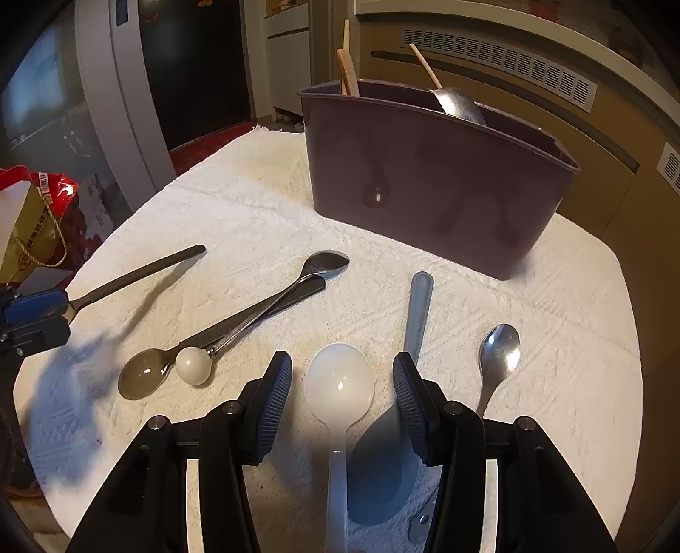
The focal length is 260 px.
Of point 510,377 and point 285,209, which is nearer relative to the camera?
point 510,377

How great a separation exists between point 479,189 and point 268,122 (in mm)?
2238

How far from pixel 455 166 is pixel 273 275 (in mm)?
137

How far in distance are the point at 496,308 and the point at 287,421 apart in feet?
0.499

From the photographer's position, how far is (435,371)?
13.7 cm

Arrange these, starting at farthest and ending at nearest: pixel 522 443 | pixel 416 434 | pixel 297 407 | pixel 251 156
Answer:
pixel 251 156
pixel 297 407
pixel 416 434
pixel 522 443

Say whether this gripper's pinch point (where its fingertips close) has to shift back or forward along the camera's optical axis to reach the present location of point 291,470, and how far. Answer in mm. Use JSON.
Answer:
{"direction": "back", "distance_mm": 23}

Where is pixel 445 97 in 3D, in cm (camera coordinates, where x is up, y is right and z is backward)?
(14.3, 7.8, -14.6)

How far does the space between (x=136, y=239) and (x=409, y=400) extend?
0.936 feet

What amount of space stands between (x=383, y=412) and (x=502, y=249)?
13.1cm

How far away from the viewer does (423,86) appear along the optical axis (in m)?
0.590

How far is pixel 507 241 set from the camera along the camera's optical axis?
14.9 centimetres

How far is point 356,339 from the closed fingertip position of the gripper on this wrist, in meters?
0.023

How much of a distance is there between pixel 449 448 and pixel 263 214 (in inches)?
8.59

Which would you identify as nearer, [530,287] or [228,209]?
[530,287]

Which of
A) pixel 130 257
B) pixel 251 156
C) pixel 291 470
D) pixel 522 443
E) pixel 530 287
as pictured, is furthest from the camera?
pixel 251 156

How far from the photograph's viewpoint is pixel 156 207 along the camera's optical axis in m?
0.241

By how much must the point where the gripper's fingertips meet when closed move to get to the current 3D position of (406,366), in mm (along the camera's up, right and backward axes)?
(3, 27, 23)

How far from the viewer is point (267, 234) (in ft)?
0.666

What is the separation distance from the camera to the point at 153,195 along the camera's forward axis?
67.2cm

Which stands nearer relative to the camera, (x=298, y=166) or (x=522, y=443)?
(x=522, y=443)

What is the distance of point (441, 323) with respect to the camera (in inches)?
6.11

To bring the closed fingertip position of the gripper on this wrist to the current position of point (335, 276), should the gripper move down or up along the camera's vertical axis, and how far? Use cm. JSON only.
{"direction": "up", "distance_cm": 4.5}

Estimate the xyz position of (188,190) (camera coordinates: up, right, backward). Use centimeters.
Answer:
(11.6, -18.2, -25.6)

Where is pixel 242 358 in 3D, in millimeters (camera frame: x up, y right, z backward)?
(-41, -58, -142)

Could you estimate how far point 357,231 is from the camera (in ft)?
0.668

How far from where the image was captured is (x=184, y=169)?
4.567 ft
